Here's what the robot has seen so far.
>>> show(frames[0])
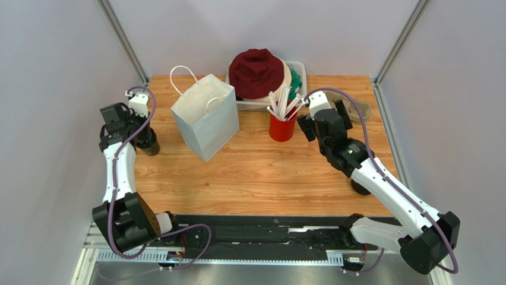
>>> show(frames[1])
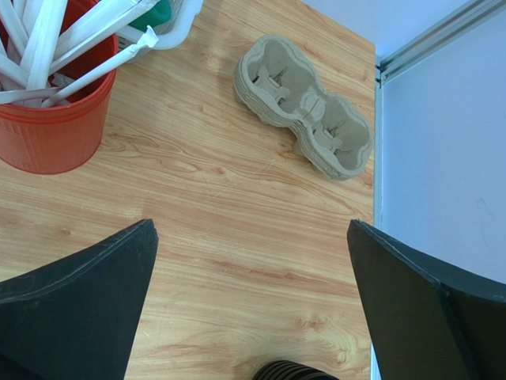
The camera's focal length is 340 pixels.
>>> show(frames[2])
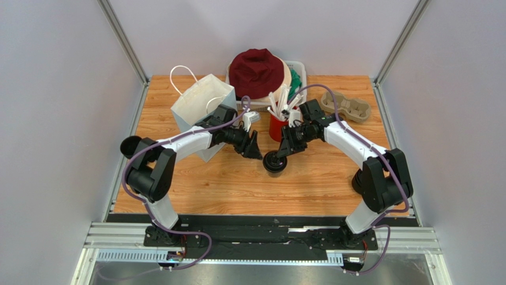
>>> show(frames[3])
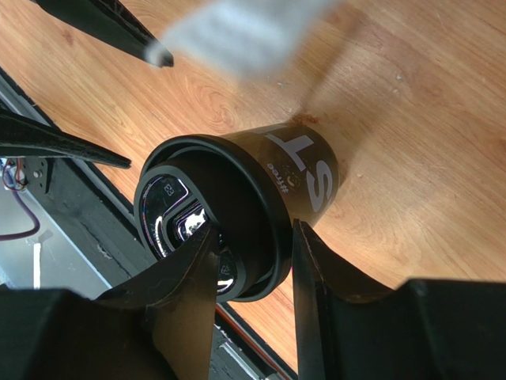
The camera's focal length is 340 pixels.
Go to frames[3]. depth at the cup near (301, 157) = 181 millimeters
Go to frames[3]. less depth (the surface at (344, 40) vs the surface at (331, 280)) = the surface at (331, 280)
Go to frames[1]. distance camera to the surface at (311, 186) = 490 millimeters
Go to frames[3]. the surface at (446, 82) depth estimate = 173 millimeters
